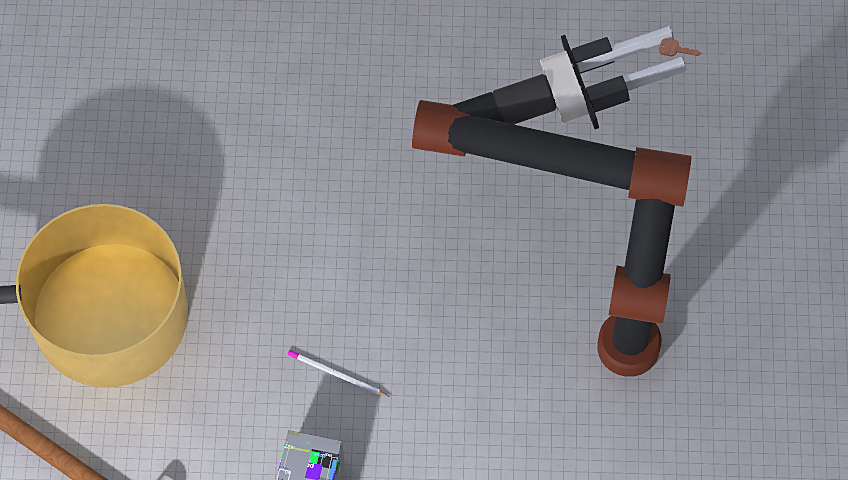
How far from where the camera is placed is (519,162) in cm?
280.3

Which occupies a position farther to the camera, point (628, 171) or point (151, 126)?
point (151, 126)

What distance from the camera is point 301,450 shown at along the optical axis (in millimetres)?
2821

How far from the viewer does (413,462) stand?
113.93 inches

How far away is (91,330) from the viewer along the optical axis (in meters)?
2.96

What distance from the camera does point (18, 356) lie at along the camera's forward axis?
2.95m

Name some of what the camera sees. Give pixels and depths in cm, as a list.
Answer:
- key (674,48): 286.0 cm
- pot (102,294): 297.9 cm

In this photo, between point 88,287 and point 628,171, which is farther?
point 88,287

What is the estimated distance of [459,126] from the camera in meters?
2.83

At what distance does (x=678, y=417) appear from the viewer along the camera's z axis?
2915 millimetres

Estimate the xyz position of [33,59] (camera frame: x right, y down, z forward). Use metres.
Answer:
(-0.512, -0.237, 3.115)

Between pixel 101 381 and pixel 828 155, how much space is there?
968 millimetres

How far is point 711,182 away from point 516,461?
45.2 centimetres

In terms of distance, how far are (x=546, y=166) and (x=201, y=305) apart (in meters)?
0.49

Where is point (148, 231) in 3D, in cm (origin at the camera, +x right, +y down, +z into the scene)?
(-34.0, -1.0, 293.5)

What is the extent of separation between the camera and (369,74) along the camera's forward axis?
10.182 feet

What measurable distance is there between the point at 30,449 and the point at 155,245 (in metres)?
0.30
